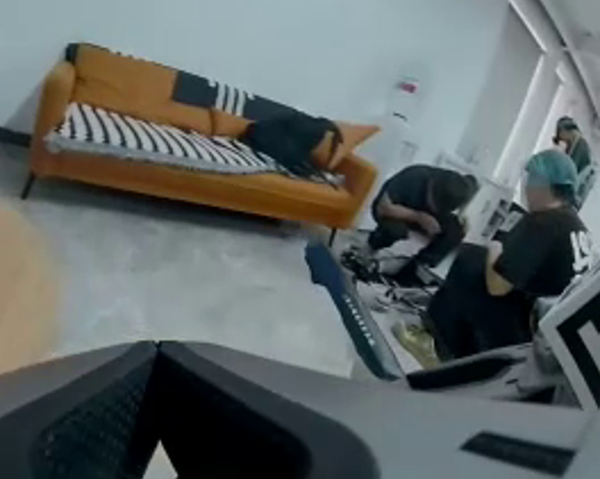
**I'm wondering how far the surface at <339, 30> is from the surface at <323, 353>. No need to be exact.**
6 feet.

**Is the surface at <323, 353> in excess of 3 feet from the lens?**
Yes.

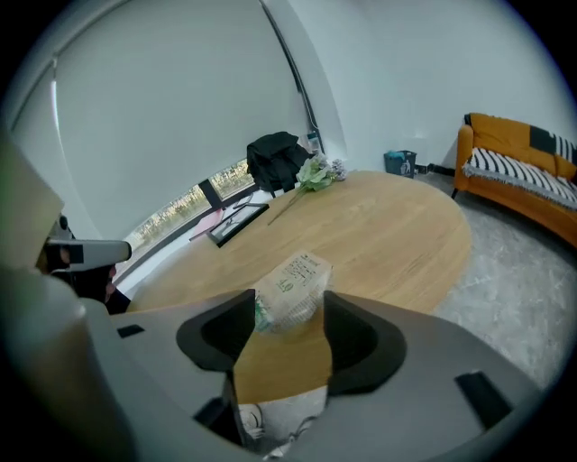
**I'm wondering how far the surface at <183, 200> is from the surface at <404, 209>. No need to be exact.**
4 feet.

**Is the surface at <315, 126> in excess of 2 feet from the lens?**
Yes.

